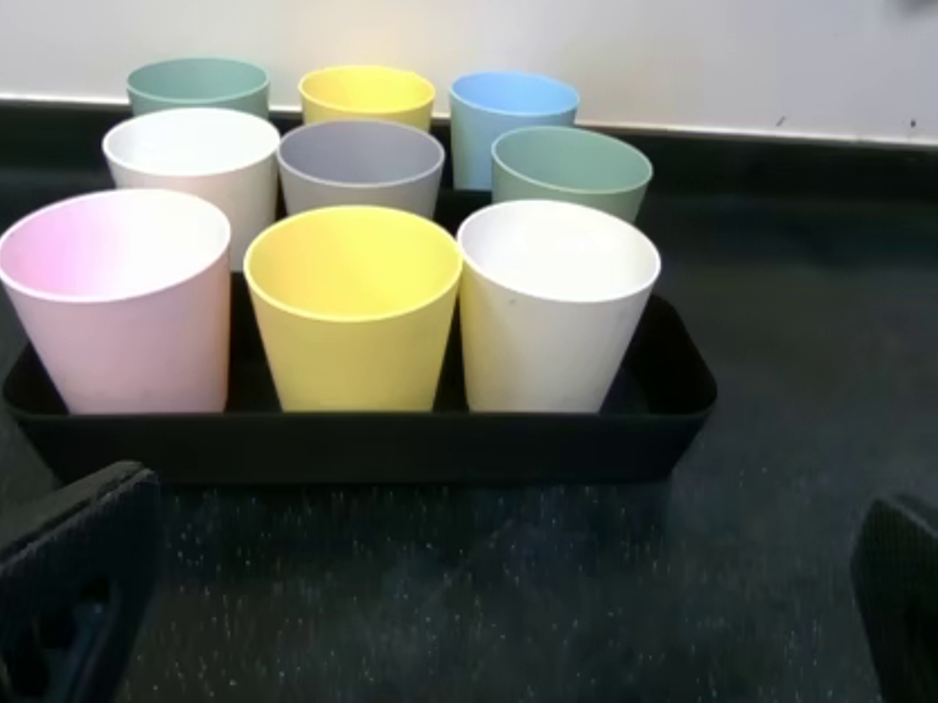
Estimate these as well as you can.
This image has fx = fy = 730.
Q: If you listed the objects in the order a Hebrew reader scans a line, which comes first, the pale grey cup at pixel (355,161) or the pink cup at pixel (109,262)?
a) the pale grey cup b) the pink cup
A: a
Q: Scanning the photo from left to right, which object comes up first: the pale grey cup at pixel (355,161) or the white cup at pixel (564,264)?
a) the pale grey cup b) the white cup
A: a
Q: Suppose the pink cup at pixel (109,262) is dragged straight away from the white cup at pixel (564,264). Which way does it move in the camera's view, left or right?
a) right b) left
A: b
